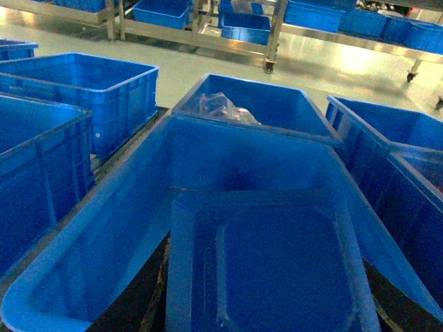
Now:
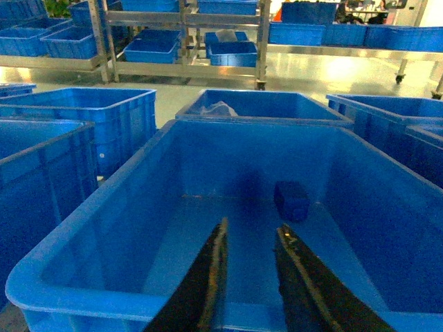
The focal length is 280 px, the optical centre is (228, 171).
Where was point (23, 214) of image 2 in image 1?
[17, 202]
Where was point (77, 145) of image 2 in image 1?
[73, 135]
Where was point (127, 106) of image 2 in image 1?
[127, 86]
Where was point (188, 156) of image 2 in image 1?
[179, 152]
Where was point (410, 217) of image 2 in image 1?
[362, 255]
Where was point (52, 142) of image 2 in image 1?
[49, 134]
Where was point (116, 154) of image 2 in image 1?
[112, 135]
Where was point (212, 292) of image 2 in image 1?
on the gripper
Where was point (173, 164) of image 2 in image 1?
[163, 161]
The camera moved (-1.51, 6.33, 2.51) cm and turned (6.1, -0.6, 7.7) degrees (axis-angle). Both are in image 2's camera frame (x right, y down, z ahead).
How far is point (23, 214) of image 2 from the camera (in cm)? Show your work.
Same point in image 1: (17, 202)
Lens distortion: small
Corrected for the turn = (17, 202) rotated by (-6.1, 0.6, -7.7) degrees = (25, 261)
Disparity in y = 261 − 214 = 47 px
Pixels from centre = 261 − 171 = 90 px
Depth = (focal length × move down − pixels from centre × move ahead) ÷ disparity = (280 × 6.33 − 90 × 2.51) ÷ 47 = (1772.4 − 225.9) ÷ 47 = 1546.5 ÷ 47 = 32.9 cm
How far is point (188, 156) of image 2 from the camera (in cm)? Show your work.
Same point in image 1: (179, 152)
Lens distortion: small
Corrected for the turn = (179, 152) rotated by (-6.1, 0.6, -7.7) degrees = (182, 188)
Disparity in y = 188 − 156 = 32 px
Pixels from centre = 188 − 171 = 17 px
Depth = (focal length × move down − pixels from centre × move ahead) ÷ disparity = (280 × 6.33 − 17 × 2.51) ÷ 32 = (1772.4 − 42.67) ÷ 32 = 1729.73 ÷ 32 = 54.1 cm
